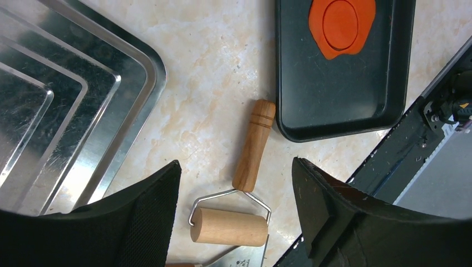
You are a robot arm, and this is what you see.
Question: If the silver tray at (82, 73) were pushed directly away from the centre of the photo, which way would it move in the image, right or left?
Answer: left

Question: If the robot shifts sideways to the camera's right, does it go toward or away from the silver tray at (82, 73)?
Answer: away from

